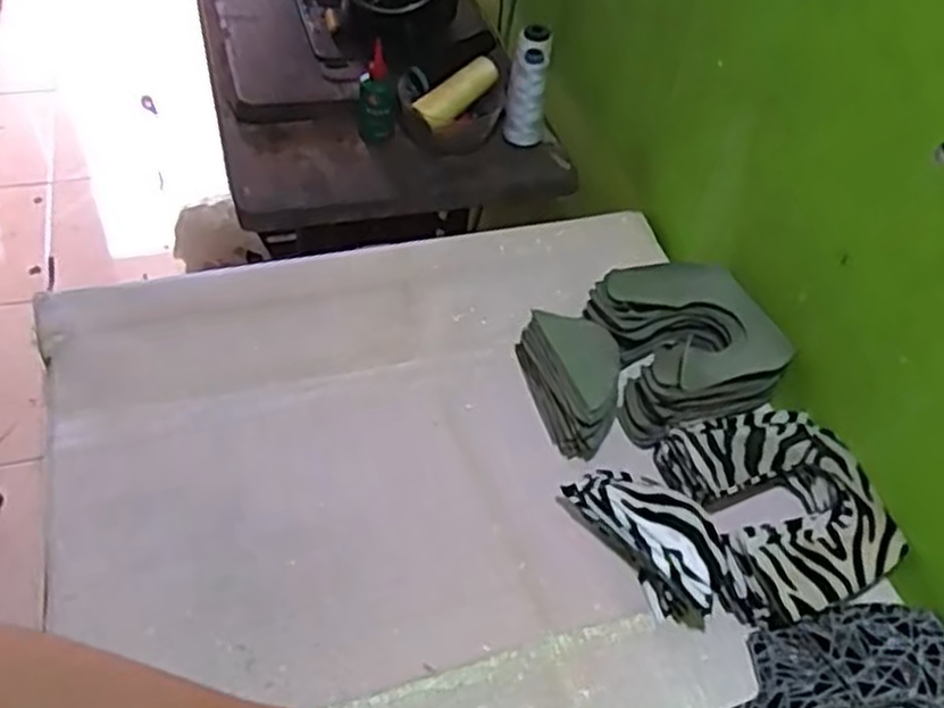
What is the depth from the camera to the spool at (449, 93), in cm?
98.8
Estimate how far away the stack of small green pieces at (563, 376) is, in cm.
73.7
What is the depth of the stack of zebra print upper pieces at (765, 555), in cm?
66.4
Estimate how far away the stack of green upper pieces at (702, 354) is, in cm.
77.1
